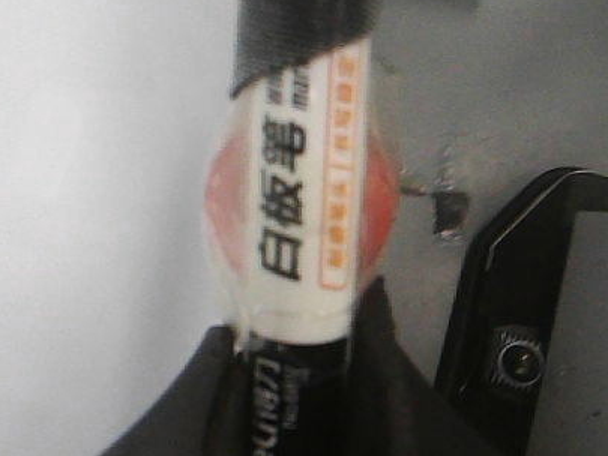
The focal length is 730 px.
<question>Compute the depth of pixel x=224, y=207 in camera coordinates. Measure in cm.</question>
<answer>10.5 cm</answer>
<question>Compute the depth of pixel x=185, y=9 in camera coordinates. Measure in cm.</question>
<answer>32.4 cm</answer>
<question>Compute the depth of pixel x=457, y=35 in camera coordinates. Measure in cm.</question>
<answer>110.8 cm</answer>
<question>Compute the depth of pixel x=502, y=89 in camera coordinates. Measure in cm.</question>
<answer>109.2 cm</answer>
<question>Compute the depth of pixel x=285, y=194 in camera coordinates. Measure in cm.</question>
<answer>9.6 cm</answer>
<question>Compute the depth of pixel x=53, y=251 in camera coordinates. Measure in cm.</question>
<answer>28.7 cm</answer>
